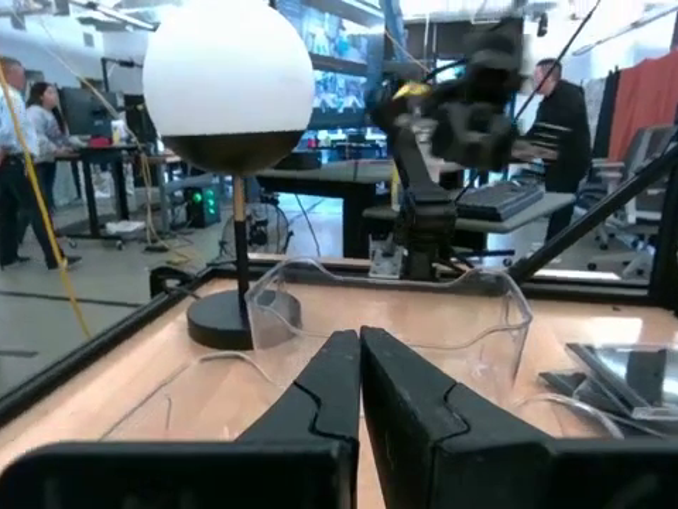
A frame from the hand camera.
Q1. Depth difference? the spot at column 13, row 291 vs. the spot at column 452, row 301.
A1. About 2217 mm.

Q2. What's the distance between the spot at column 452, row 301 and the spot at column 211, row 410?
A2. The distance is about 416 mm.

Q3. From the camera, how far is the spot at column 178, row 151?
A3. That's 511 mm.

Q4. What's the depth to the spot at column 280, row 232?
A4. I'd say 3393 mm.

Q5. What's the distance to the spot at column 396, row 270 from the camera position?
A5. Estimated at 782 mm.

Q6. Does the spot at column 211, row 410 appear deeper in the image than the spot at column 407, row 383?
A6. Yes

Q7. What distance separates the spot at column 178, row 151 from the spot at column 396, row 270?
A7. It's about 414 mm.

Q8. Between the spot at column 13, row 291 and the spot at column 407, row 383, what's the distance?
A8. They're about 3612 mm apart.

